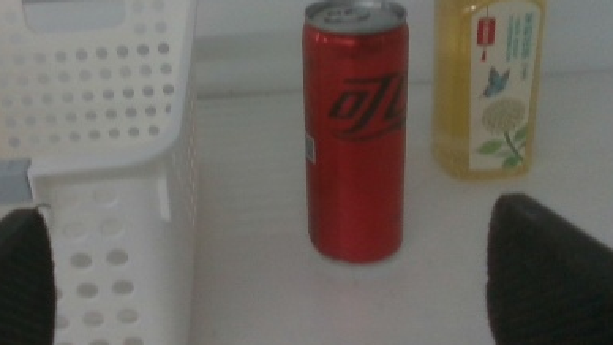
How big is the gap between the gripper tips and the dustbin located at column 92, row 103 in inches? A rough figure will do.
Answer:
17 inches
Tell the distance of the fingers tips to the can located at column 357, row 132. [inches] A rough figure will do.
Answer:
10 inches
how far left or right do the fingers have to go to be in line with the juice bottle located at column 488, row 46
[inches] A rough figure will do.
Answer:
right: 6 inches
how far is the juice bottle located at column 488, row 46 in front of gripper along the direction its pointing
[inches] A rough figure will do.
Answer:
13 inches
